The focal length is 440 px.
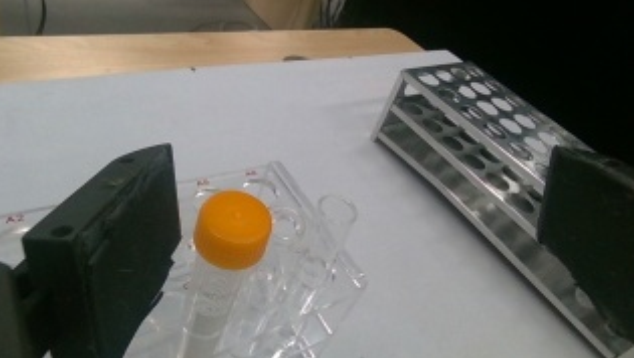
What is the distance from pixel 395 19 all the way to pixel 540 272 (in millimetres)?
1248

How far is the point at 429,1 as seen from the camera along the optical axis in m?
1.27

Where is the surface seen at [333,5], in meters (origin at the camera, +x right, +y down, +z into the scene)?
(0.070, -0.752, 1.857)

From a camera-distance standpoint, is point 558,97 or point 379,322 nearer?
point 379,322

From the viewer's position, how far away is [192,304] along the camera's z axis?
0.14 meters

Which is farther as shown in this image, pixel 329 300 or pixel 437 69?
pixel 437 69

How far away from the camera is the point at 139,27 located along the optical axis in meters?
1.77

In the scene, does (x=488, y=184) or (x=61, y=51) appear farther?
(x=61, y=51)

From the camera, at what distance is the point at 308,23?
1.88 metres

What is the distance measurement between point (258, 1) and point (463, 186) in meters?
2.08

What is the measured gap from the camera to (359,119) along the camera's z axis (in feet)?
1.37

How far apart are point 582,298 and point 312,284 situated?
21.5cm

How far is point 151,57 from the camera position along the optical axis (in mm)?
426

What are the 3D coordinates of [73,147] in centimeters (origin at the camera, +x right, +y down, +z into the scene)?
(-16.0, -2.1, 28.4)

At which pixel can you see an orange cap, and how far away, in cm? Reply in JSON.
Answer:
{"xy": [232, 230], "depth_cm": 11.9}

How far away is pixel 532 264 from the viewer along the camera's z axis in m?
0.31

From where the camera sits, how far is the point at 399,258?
30.1cm
